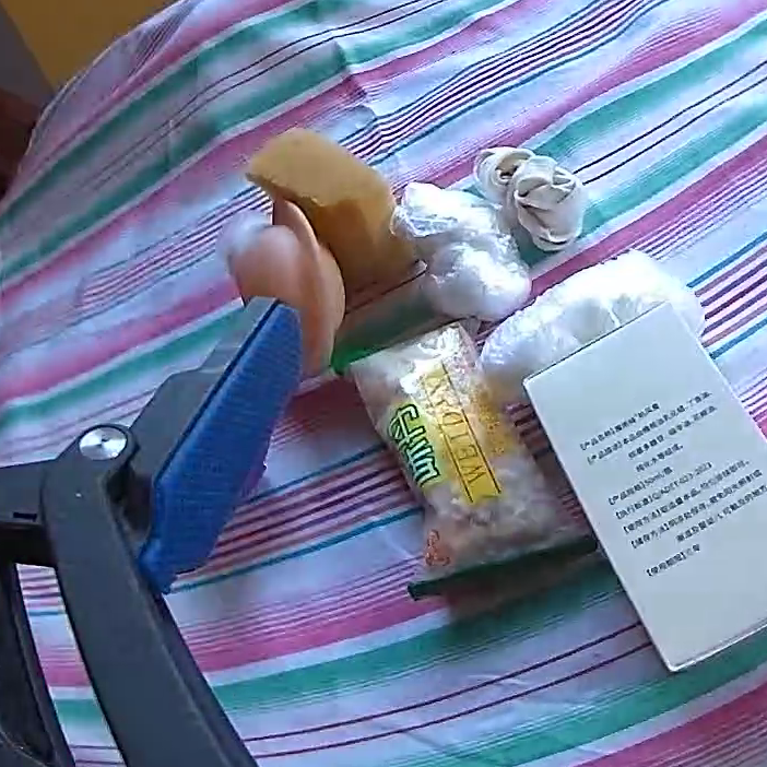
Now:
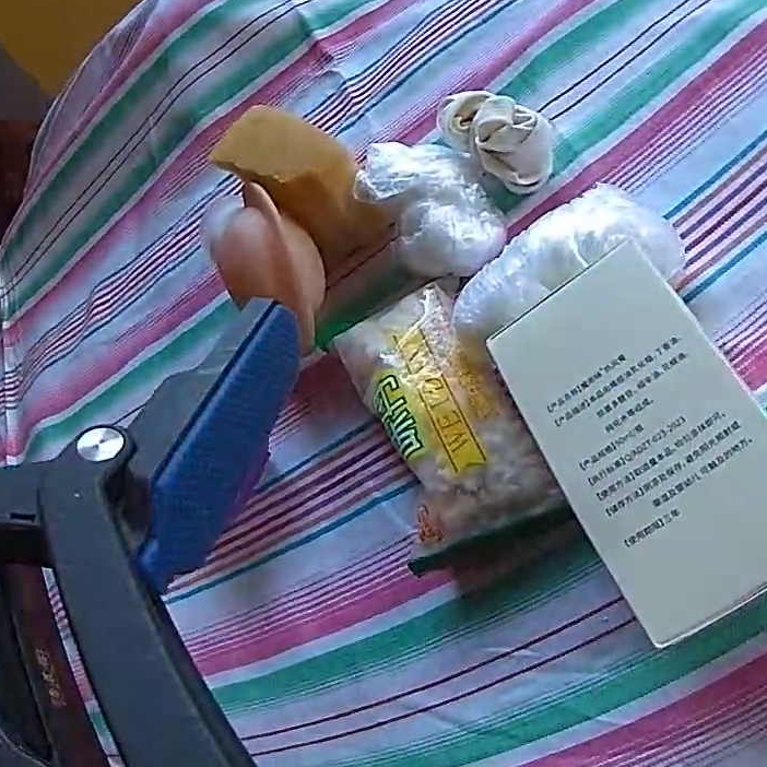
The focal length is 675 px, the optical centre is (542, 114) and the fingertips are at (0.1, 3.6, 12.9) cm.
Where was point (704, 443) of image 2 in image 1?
[727, 486]
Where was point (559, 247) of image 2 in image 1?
[593, 304]
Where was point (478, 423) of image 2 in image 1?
[494, 458]
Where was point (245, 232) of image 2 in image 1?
[274, 248]
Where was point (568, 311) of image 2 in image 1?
[603, 362]
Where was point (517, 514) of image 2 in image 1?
[523, 547]
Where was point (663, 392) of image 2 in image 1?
[693, 440]
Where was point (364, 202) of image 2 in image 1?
[398, 237]
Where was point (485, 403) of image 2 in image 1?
[503, 440]
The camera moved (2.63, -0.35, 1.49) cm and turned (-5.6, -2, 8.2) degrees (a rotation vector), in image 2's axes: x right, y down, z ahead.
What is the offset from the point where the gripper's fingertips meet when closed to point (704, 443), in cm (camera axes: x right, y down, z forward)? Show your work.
Same point in image 1: (727, 486)
Lens distortion: too large to triangulate
Estimated depth ≈ 13.5 cm
Right of the camera ≈ 3.6 cm
Down from the camera ≈ 7.3 cm
Offset = (right, down, depth) - fingertips = (3.6, 7.3, 13.5) - (0.1, 3.6, 12.9) = (3.5, 3.7, 0.6) cm
Between the fingers? no
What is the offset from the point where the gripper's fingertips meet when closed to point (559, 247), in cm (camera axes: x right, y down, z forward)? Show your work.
Same point in image 1: (593, 304)
Lens distortion: small
Corrected for the turn = (593, 304) rotated by (5.6, 2, -8.2) degrees = (637, 225)
Disparity in x = 637 - 559 = 78 px
Pixels from centre = 637 - 542 = 95 px
Depth = (focal length * move right - pixels from centre * move ahead) / disparity = (675 * 2.63 - 95 * 1.49) / 78 = (1775.25 - 141.55) / 78 = 1633.7 / 78 = 20.9 cm
Right of the camera = (x - centre x) * depth / focal length = (559 - 542) * 20.9 / 675 = 0.5 cm
Down from the camera = (y - centre y) * depth / focal length = (247 - 114) * 20.9 / 675 = 4.1 cm
Offset = (right, down, depth) - fingertips = (0.5, 4.1, 20.9) - (0.1, 3.6, 12.9) = (0.4, 0.5, 8.0) cm
Between the fingers? no
